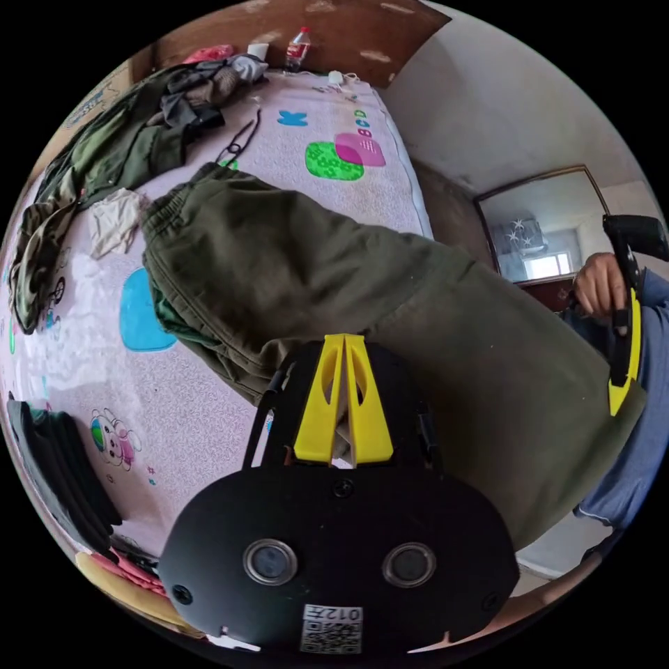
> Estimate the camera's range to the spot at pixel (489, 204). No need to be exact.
Roughly 72in.
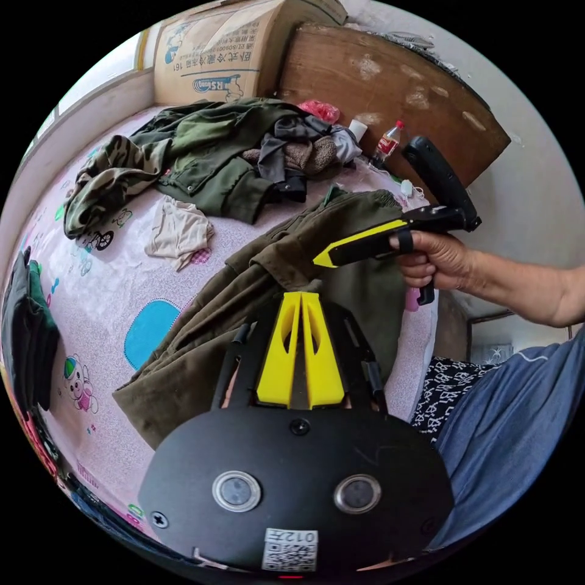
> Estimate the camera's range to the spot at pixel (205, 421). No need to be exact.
Roughly 2in.
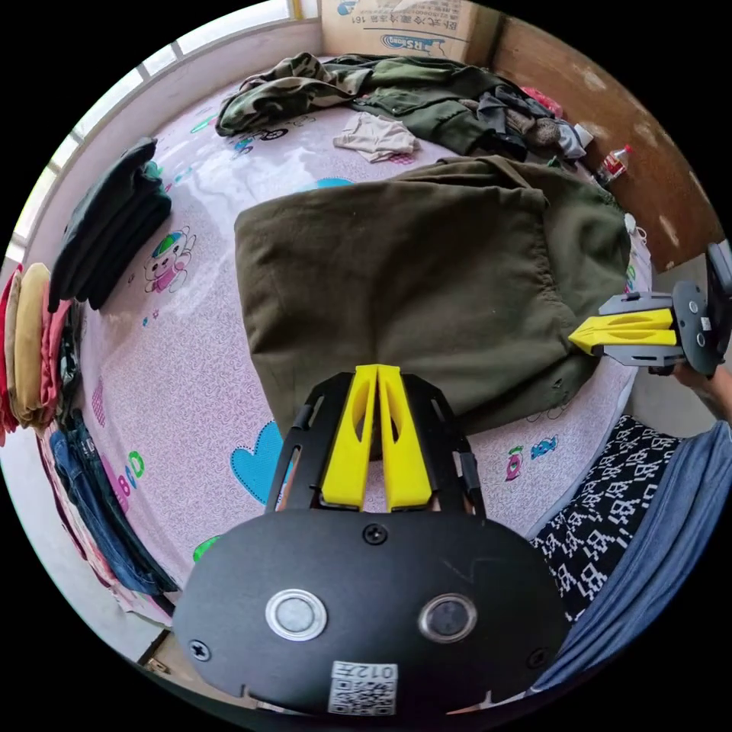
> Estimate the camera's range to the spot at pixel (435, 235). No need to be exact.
Roughly 7in.
